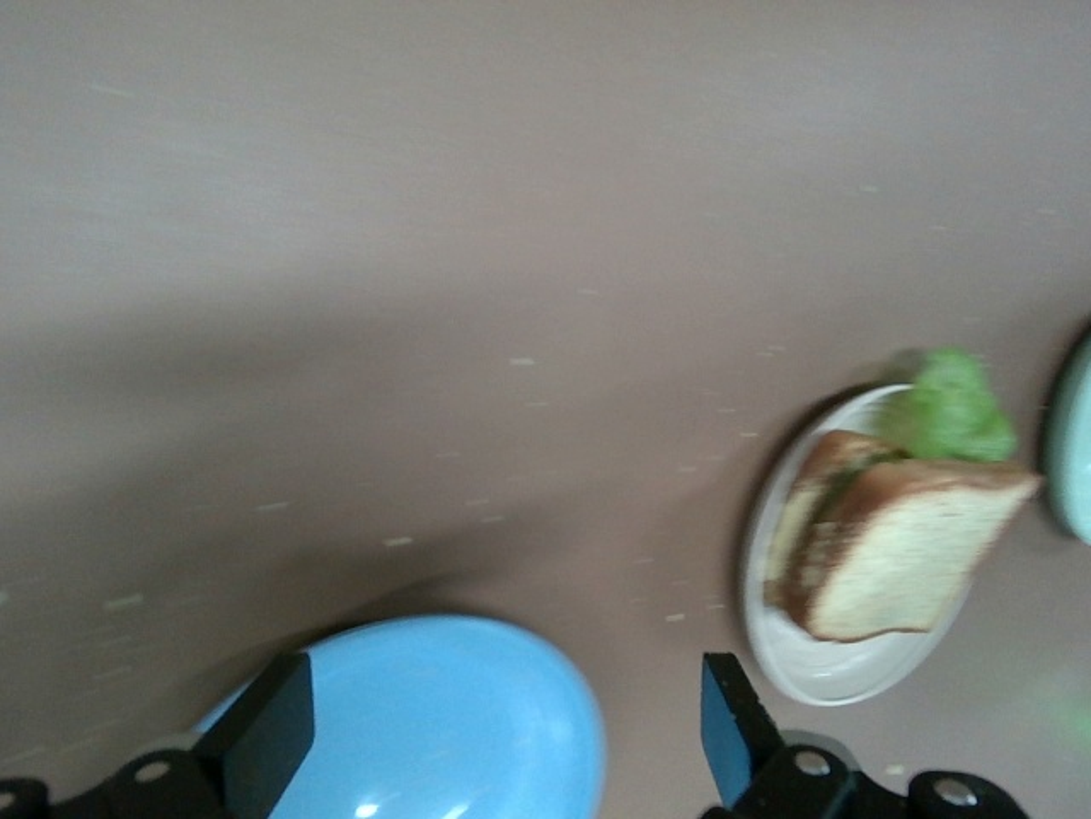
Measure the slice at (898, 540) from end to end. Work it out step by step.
Real size ≈ 11.7 cm
Edges: (825, 639), (958, 461)
Size in the image = √((958 − 825)² + (639 − 461)²) = 222 px
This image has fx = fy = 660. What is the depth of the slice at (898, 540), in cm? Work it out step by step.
Distance = focal length × real size / size in the image = 660 × 11.7 / 222 = 34.8 cm
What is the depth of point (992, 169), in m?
0.415
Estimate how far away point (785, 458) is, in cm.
38.2
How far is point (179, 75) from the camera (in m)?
0.219
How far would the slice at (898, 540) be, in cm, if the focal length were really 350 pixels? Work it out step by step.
Distance = focal length × real size / size in the image = 350 × 11.7 / 222 = 18.4 cm
